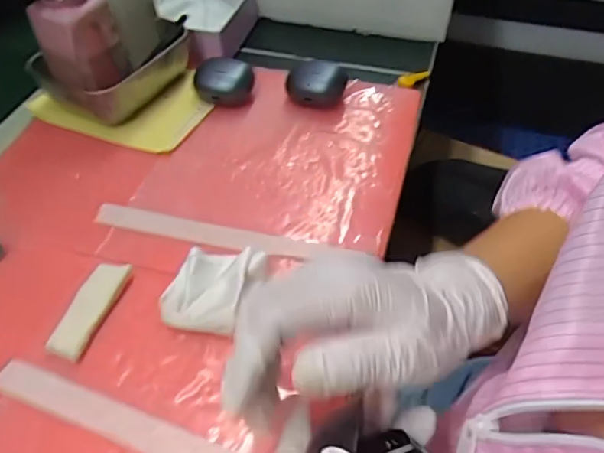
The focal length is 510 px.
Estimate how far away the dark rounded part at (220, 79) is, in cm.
47.8
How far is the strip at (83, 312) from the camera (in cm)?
33.7
